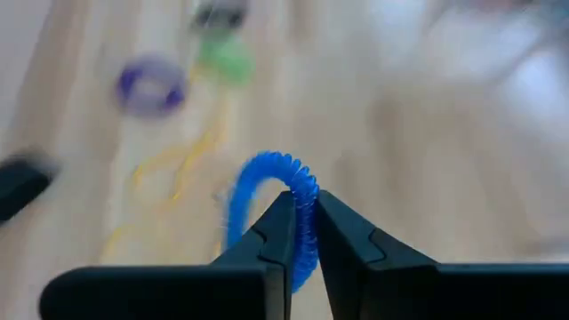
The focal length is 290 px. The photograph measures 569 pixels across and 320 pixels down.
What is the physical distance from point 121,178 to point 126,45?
0.423ft

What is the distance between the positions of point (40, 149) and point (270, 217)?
0.724 ft

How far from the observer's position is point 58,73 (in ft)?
0.785

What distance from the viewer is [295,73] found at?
290mm

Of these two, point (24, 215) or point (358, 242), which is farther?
point (24, 215)

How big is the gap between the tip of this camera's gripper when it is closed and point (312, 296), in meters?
0.130

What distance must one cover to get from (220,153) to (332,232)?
176 millimetres

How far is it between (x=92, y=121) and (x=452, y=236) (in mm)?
316

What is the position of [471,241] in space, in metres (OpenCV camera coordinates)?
(0.166, 0.073, 0.254)

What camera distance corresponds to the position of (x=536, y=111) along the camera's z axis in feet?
1.108

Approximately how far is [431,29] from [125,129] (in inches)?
14.42

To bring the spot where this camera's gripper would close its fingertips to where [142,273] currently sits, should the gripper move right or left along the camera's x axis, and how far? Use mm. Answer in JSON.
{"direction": "left", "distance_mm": 28}

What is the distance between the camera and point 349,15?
342 mm

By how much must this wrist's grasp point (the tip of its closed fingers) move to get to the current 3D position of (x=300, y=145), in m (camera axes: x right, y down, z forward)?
(0.004, -0.031, 0.149)

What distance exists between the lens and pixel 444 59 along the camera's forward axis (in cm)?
34.3

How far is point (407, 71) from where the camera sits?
0.323 m

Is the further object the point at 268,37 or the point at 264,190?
the point at 268,37

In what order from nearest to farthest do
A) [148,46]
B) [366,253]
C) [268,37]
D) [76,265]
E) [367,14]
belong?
[366,253]
[76,265]
[148,46]
[268,37]
[367,14]

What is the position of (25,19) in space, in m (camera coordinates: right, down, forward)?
(-0.228, -0.123, 0.253)

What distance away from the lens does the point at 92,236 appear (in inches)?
7.78

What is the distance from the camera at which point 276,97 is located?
0.273m

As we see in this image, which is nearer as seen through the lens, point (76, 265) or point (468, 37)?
point (76, 265)

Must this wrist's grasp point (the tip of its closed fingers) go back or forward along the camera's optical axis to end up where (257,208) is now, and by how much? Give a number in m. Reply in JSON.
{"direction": "forward", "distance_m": 0.120}

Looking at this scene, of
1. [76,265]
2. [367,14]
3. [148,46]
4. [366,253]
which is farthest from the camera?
[367,14]

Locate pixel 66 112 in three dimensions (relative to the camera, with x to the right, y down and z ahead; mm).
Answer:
(-172, -37, 227)

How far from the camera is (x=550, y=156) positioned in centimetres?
31.4

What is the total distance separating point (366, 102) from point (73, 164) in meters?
0.260
